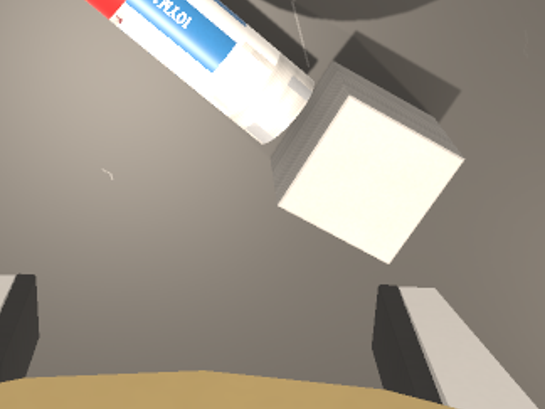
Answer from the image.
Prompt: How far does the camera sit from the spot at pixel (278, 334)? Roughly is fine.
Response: around 26 cm

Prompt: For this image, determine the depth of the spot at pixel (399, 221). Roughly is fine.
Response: around 21 cm

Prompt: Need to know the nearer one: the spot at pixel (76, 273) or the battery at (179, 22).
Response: the battery at (179, 22)

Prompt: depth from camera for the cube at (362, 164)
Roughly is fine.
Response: around 20 cm

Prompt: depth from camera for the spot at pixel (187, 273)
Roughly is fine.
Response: around 25 cm

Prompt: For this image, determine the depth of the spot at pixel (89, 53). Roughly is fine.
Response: around 22 cm

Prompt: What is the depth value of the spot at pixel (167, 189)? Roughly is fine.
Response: around 24 cm

